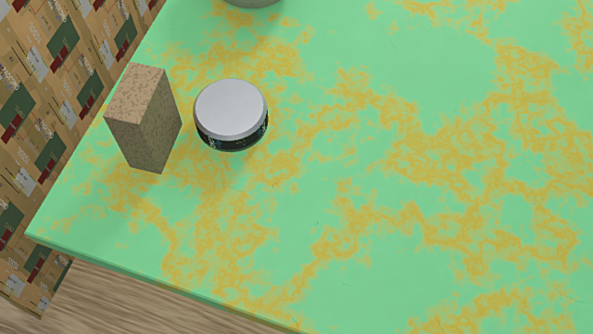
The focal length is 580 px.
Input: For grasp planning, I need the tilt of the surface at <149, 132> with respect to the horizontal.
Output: approx. 90 degrees
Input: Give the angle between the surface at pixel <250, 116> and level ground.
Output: approx. 0 degrees
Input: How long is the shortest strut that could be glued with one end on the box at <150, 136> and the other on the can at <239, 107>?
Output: approx. 17 millimeters
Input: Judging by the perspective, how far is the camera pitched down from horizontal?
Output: approx. 62 degrees
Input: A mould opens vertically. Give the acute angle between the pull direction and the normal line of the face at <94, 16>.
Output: approx. 90 degrees
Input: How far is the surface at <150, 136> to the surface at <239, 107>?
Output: approx. 111 millimeters
